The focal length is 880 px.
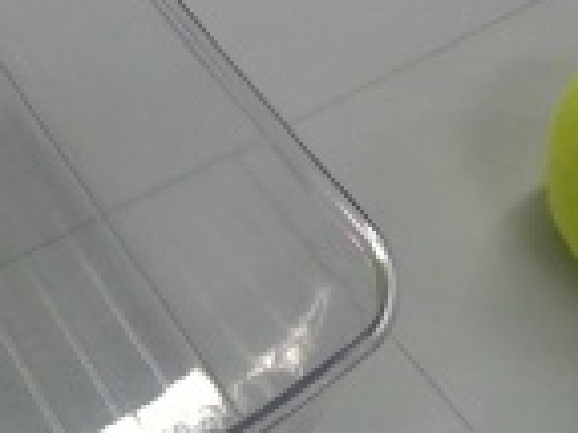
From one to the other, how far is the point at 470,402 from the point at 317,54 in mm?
93

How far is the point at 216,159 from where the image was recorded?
0.196m

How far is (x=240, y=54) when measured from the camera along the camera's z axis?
0.215m

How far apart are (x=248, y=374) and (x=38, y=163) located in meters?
0.063

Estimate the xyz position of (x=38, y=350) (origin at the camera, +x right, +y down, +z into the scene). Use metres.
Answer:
(-0.046, 0.024, 0.163)

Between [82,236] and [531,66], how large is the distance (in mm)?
127

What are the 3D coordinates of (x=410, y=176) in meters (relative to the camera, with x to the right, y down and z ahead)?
(0.028, -0.010, 0.203)

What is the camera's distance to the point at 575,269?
0.199 m

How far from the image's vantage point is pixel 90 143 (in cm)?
19.1

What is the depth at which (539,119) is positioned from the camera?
0.729 feet

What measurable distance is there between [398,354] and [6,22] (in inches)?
4.69

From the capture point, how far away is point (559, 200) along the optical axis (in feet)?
0.599

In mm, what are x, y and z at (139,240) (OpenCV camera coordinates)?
(-31, 5, 180)

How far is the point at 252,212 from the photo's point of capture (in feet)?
0.623

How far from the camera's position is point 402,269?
190 millimetres

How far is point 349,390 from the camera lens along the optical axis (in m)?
0.173

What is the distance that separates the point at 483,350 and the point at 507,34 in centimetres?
9.6
